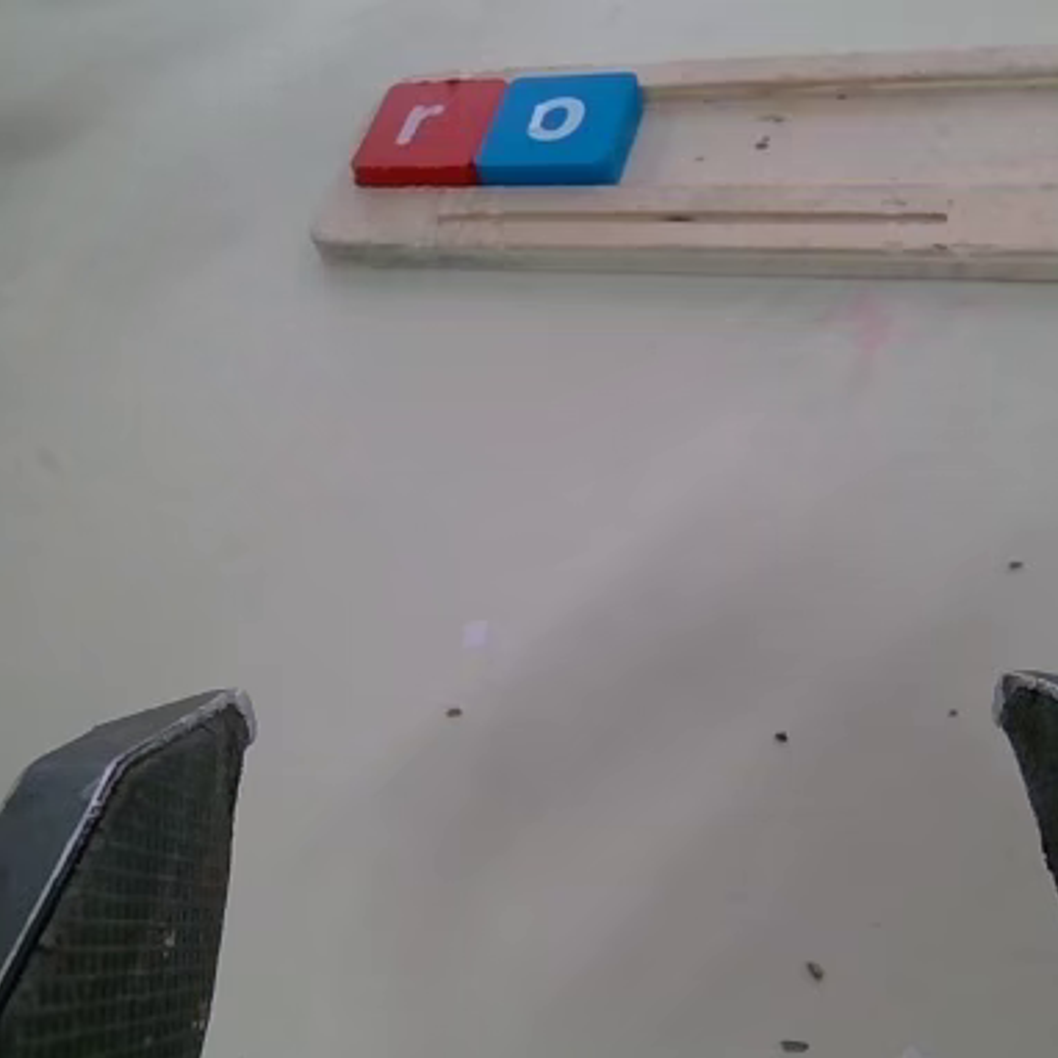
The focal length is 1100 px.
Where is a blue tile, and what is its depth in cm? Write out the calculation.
Pixel: (563, 126)
Opposite edges: (491, 128), (635, 128)
Span in pixels = 635 - 491 = 144 px
Physical span ≈ 3.3 cm
Distance from the camera = focal length * physical span / span in pixels = 1100 * 3.3 / 144 = 25.2 cm
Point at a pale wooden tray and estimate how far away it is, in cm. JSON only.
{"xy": [901, 164], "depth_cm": 22.0}
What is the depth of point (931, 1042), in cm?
13.3
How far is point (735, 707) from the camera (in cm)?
17.1
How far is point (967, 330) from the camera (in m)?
0.20
